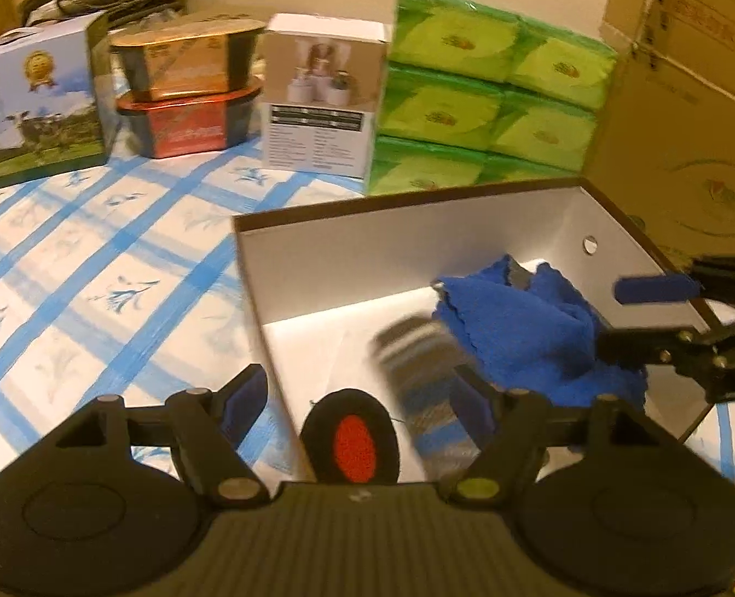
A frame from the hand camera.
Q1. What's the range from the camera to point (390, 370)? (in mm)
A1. about 325 millimetres

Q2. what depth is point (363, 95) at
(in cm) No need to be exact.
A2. about 42 centimetres

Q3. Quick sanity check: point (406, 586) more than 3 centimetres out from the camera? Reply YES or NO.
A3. YES

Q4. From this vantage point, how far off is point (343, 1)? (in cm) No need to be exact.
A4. about 85 centimetres

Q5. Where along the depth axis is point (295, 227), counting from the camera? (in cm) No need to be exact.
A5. about 27 centimetres

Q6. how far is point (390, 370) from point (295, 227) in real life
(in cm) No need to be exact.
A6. about 14 centimetres

